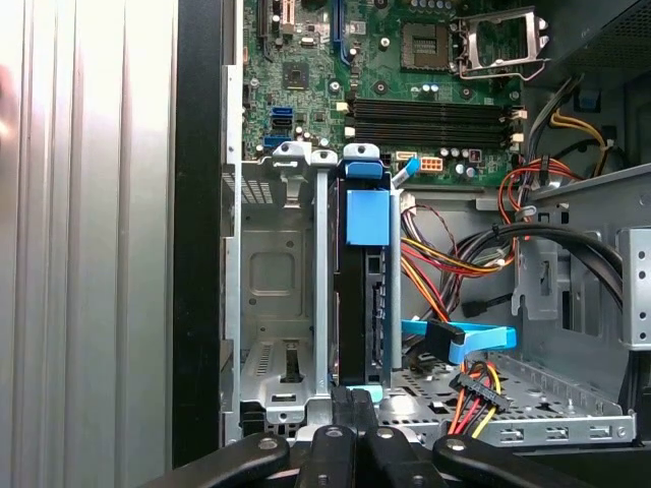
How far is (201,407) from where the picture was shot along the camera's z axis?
16.5cm

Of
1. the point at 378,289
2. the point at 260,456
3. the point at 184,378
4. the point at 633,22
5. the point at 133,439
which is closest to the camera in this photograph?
the point at 260,456

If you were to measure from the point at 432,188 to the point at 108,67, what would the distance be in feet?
0.965

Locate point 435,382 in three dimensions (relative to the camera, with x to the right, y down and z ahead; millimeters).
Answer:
(77, 93, 280)

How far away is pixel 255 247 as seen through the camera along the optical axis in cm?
33.9

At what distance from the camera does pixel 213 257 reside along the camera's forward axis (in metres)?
0.167

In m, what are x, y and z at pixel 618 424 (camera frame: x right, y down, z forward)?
(0.139, 0.083, 0.189)

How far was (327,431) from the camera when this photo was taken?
11.4cm

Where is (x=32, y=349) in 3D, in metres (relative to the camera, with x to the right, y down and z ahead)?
(-0.239, 0.081, 0.324)

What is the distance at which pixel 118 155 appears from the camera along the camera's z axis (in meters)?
0.334

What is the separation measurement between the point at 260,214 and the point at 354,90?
5.06 inches

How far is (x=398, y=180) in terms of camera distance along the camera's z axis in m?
0.286

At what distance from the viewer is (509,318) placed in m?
0.358

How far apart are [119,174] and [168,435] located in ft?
0.728

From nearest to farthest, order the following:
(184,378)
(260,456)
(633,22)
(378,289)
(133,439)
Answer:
(260,456) < (184,378) < (378,289) < (633,22) < (133,439)

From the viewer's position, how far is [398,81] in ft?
1.111

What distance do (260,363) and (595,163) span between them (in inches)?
13.44

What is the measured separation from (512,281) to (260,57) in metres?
0.288

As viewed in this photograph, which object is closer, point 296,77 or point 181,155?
point 181,155

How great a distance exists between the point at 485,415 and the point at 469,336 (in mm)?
47

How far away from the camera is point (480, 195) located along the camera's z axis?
1.156 ft

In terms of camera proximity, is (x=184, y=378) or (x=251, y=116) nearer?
(x=184, y=378)

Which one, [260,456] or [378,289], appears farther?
[378,289]
